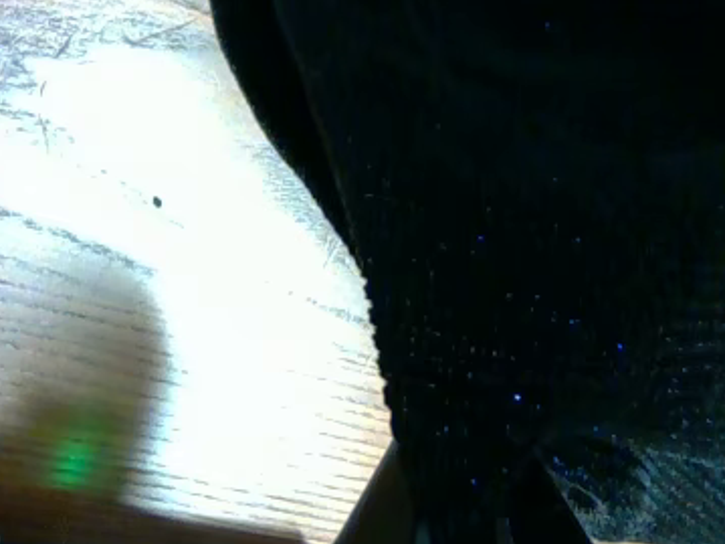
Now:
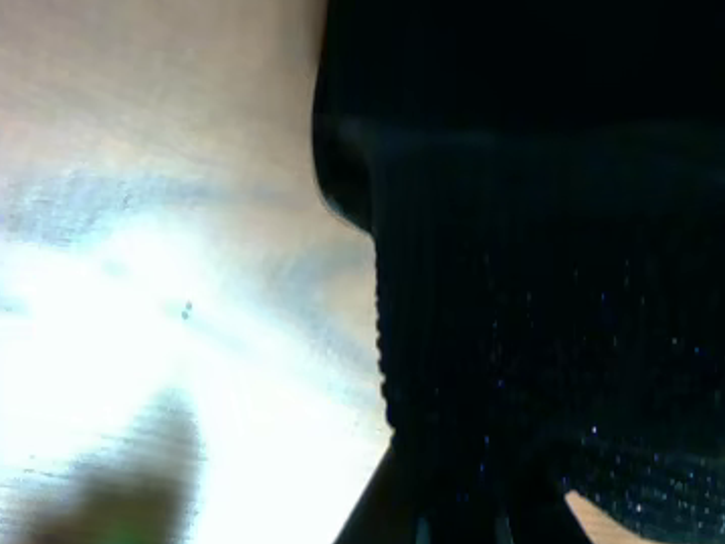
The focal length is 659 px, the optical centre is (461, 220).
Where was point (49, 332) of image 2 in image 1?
out of view
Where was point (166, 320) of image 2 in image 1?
[126, 208]
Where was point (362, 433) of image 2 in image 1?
[372, 356]
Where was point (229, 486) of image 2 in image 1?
[207, 403]
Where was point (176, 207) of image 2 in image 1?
[138, 56]
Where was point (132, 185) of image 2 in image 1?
[72, 17]
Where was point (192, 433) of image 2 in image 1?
[163, 344]
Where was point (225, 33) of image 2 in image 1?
out of view
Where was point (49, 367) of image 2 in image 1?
out of view
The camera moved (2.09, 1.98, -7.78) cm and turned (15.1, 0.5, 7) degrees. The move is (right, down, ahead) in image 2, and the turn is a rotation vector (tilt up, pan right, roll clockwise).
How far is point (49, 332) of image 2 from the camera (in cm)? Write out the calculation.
Same point in image 1: out of view, so can't triangulate
Depth ≈ 25.8 cm
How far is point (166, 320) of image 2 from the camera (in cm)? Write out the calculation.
Same point in image 1: (126, 208)
Lens distortion: small
Corrected for the turn = (126, 208) rotated by (-15.1, -0.5, -7) degrees = (117, 429)
Disparity in y = 429 − 320 = 109 px
Pixels from centre = 429 − 220 = 209 px
Depth = (focal length × move down − pixels from centre × move ahead) / disparity = (659 × 1.98 − 209 × (-7.78)) / 109 = (1304.82 − (-1626.02)) / 109 = 2930.84 / 109 = 26.9 cm
